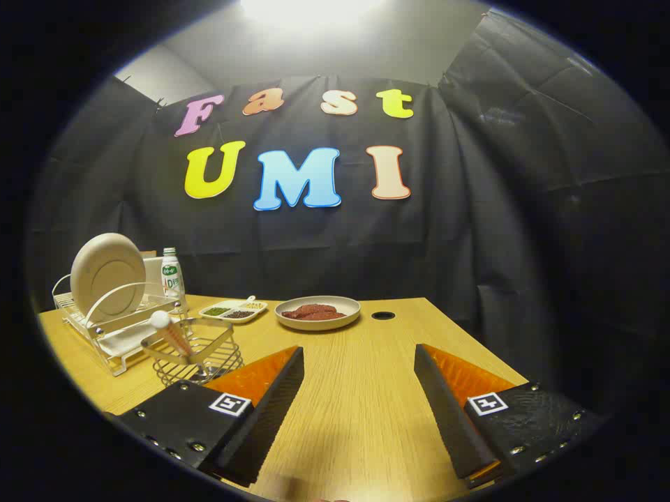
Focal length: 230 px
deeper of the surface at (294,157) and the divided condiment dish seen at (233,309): the surface at (294,157)
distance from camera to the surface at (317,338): 35 cm
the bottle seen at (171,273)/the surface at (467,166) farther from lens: the surface at (467,166)
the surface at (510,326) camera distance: 57 cm
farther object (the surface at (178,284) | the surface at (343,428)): the surface at (178,284)
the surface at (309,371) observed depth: 24 cm
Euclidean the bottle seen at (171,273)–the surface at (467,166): 116 cm
